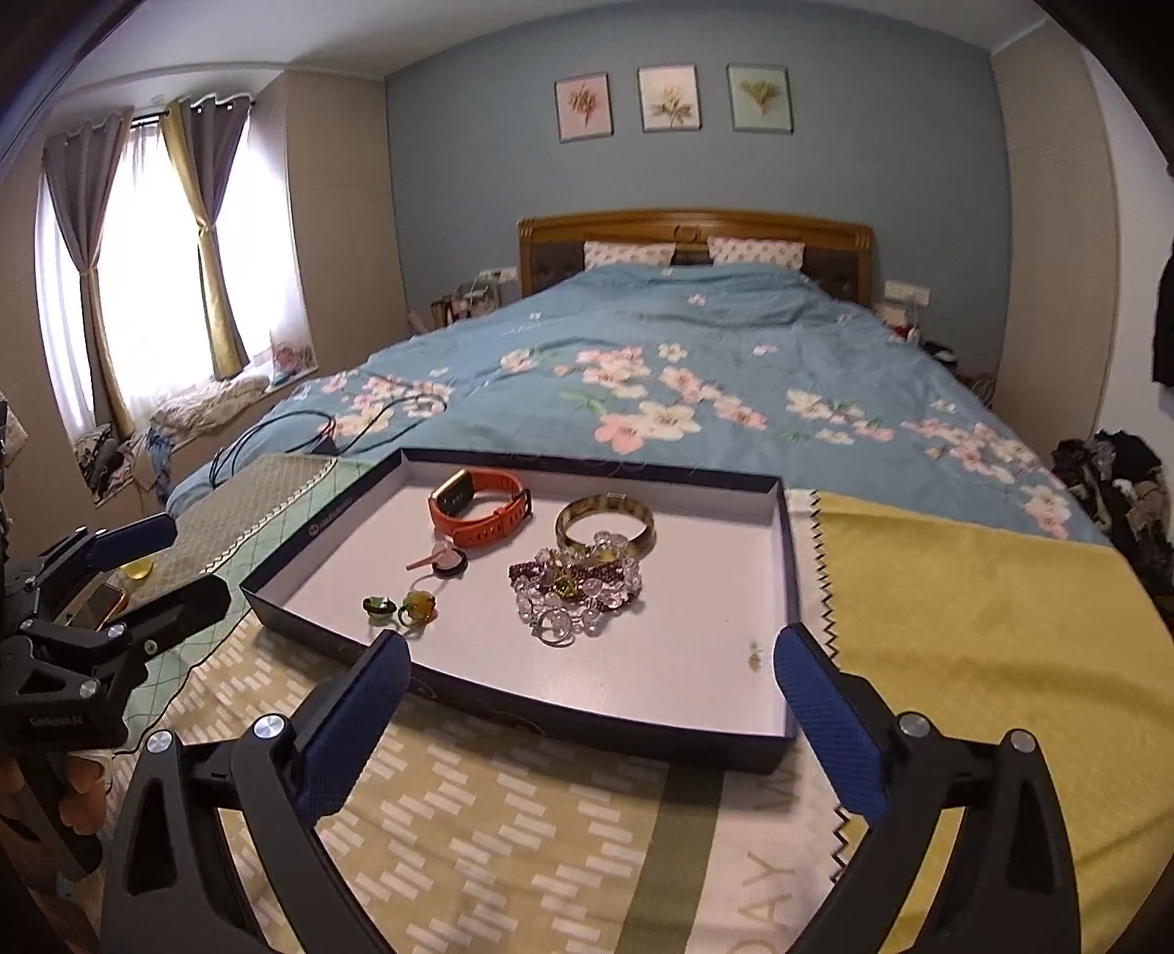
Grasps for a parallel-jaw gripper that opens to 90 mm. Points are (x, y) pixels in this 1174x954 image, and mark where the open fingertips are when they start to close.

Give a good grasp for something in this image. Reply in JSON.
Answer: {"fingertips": [[398, 634], [437, 595]]}

